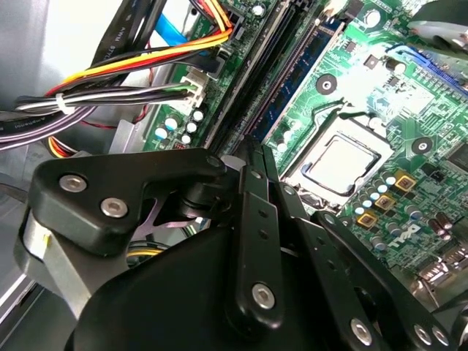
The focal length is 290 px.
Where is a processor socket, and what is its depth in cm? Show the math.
Location: (345, 153)
Endpoints: (310, 191), (367, 127)
Apparent size = √((367 - 310)² + (191 - 127)²) = 86 px
Real size ≈ 5.5 cm
Depth = focal length · real size / apparent size = 290 · 5.5 / 86 = 18.5 cm
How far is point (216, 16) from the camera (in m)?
0.124
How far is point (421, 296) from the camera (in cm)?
22.4
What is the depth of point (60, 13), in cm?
17.5
